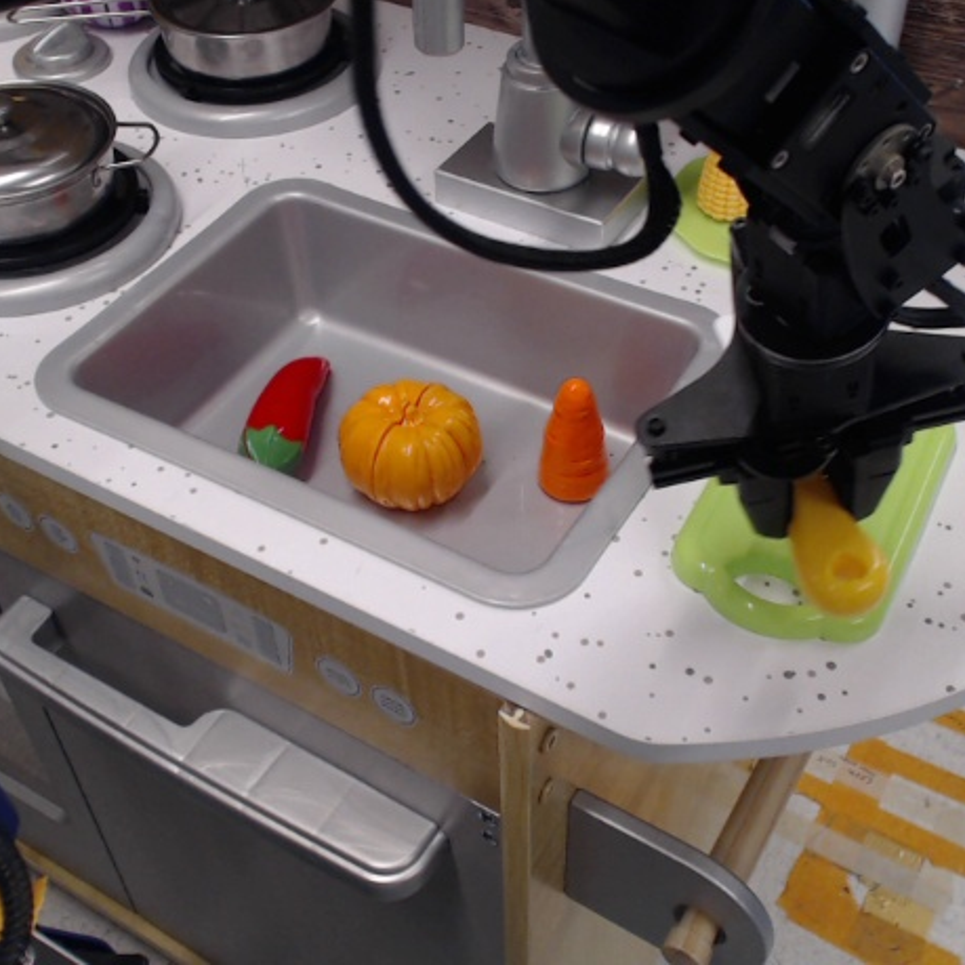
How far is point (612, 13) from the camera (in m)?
0.197
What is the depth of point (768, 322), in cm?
33.3
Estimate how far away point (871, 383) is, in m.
0.355
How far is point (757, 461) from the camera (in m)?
0.381
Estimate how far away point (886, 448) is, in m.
0.379
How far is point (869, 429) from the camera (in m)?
0.383
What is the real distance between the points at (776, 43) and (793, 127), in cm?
1.8
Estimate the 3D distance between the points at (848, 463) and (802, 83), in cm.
19.3
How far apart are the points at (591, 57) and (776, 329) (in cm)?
13.5
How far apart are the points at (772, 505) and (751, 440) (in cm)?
2.9
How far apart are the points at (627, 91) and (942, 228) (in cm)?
11.8
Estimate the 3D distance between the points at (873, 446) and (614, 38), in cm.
20.2
